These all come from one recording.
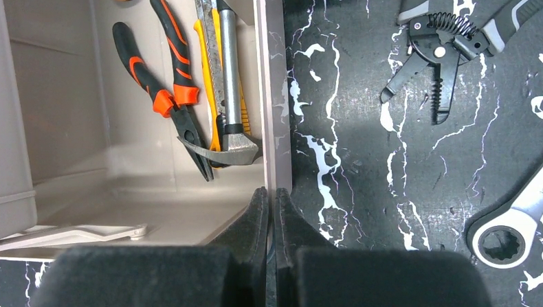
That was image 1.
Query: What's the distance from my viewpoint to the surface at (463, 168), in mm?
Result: About 215 millimeters.
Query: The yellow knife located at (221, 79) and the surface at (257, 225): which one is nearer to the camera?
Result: The surface at (257, 225).
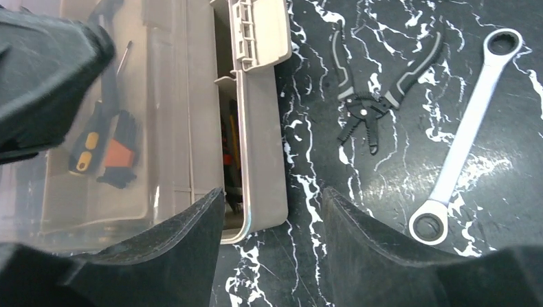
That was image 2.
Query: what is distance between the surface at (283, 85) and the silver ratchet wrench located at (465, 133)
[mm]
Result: About 228 millimeters.
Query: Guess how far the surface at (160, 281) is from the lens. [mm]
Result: About 70 millimeters.
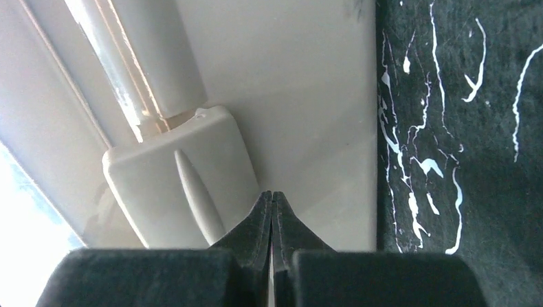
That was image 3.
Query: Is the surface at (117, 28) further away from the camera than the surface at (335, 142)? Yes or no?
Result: No.
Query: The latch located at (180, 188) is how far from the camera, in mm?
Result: About 128 millimeters.
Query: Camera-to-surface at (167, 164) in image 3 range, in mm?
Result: About 124 millimeters.
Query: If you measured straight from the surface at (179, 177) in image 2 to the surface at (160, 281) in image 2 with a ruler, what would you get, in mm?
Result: About 215 millimeters.
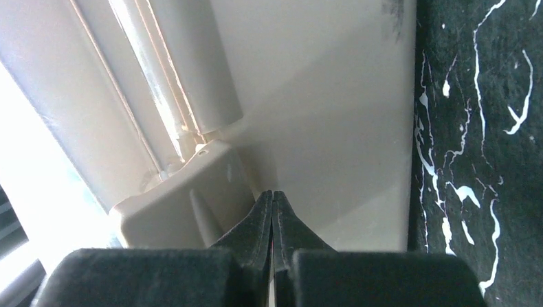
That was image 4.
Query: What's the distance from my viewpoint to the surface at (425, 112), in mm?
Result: About 151 millimeters.
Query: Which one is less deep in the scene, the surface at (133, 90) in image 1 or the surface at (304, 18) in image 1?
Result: The surface at (304, 18) in image 1.
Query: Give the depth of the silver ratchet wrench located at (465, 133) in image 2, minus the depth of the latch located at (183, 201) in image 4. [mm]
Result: 182 millimeters.
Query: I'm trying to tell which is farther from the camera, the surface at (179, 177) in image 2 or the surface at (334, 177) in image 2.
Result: The surface at (334, 177) in image 2.
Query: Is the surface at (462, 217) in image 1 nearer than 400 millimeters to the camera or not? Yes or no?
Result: Yes.
